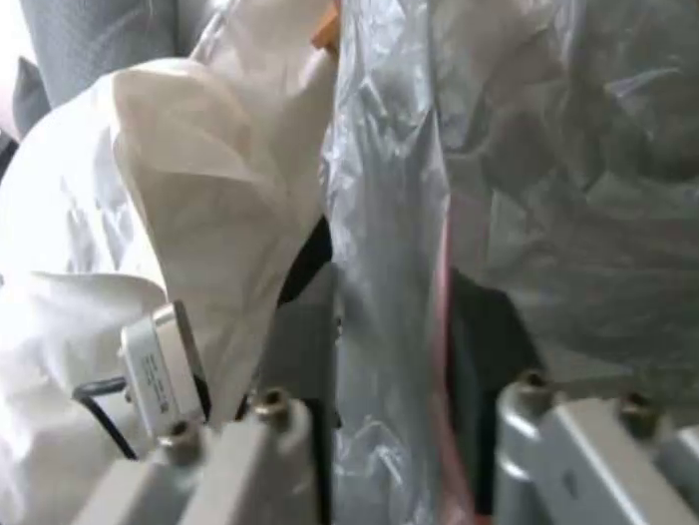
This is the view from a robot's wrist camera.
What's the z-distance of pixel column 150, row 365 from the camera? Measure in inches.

Around 7.6 inches.

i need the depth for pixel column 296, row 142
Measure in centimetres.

Around 57.7 centimetres.

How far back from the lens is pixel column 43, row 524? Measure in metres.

Around 0.413 metres.

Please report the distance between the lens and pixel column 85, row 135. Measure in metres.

Around 0.366 metres.

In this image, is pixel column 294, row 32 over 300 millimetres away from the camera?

Yes.

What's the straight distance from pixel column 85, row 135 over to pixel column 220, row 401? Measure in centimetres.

Around 23.6 centimetres.

